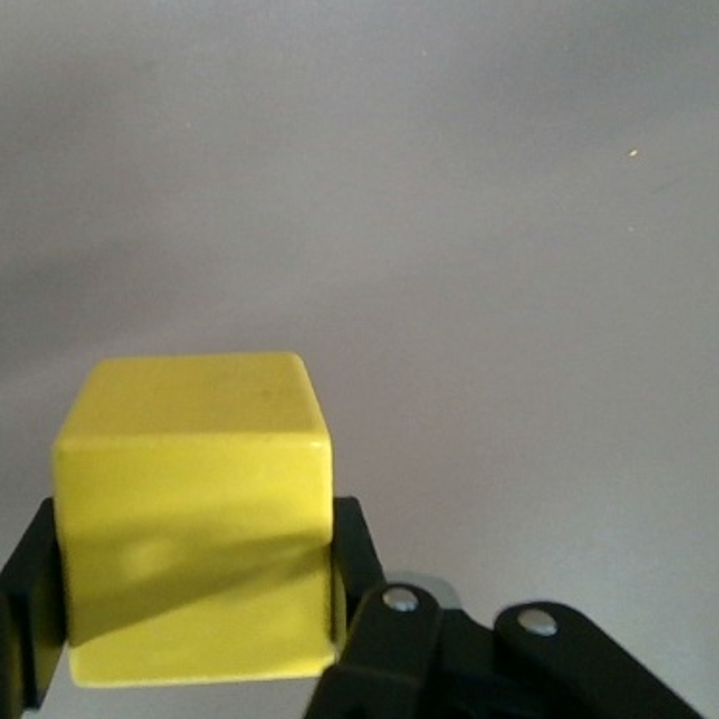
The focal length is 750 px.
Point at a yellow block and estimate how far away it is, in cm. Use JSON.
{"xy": [193, 460], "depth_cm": 13.2}
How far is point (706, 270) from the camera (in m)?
0.466
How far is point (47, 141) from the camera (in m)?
0.377
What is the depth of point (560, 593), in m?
0.584
